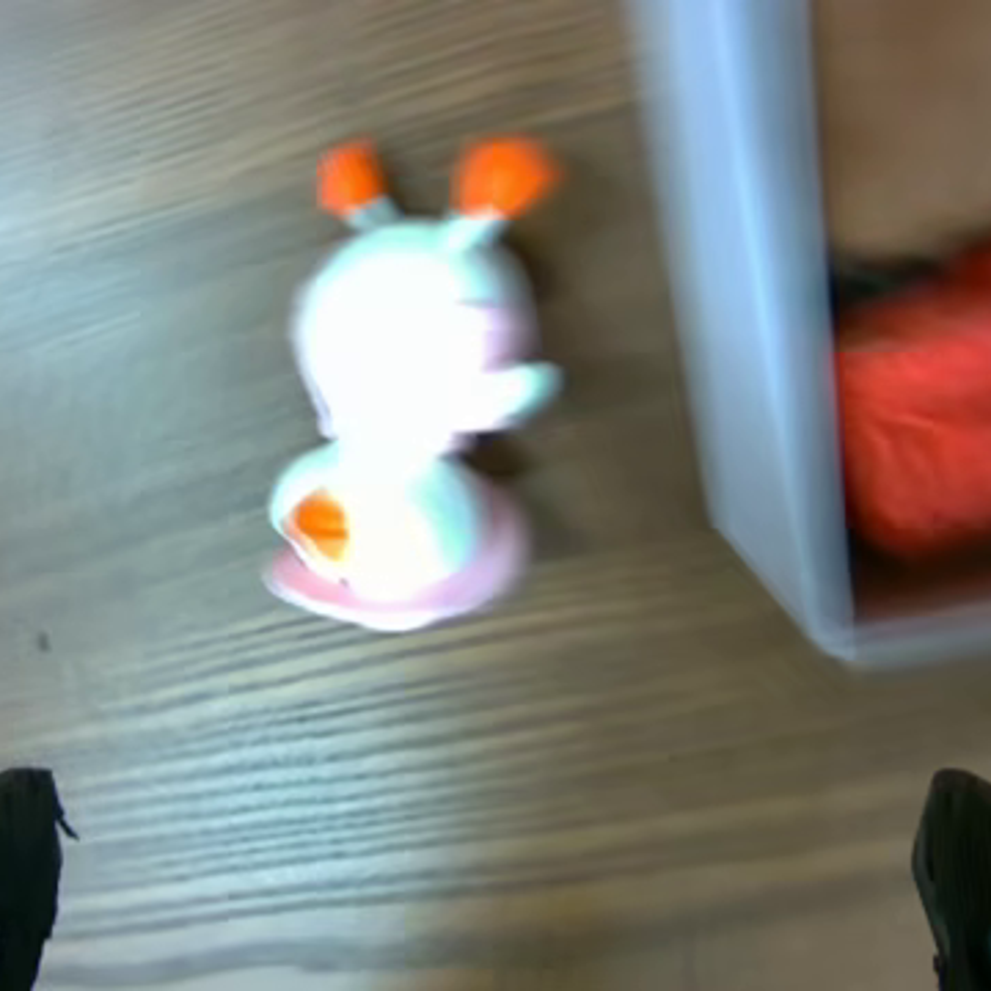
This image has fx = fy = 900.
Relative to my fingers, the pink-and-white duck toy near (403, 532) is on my left.
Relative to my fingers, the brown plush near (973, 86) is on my right.
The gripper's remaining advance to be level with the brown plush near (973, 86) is 10.6 cm.
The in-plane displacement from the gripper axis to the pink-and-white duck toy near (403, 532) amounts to 2.1 cm left and 3.0 cm down.
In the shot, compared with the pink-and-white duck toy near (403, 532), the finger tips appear lower.
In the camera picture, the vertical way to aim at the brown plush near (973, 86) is up.
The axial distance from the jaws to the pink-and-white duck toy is 11.8 cm.
